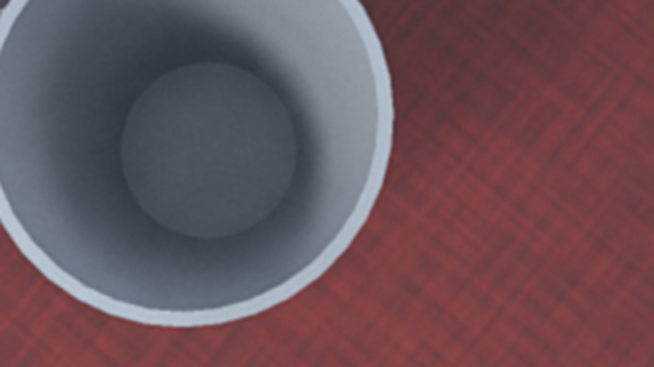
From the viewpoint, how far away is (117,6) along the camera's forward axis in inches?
10.01

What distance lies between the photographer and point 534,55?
0.338 meters

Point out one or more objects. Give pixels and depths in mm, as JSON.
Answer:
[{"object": "cup", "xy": [183, 117], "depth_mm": 326}]

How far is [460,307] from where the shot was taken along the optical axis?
334 millimetres

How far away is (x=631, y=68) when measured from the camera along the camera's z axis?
0.340 m

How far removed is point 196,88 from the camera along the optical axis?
327mm

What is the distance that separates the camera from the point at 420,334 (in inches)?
13.11

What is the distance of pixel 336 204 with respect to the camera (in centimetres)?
23.8
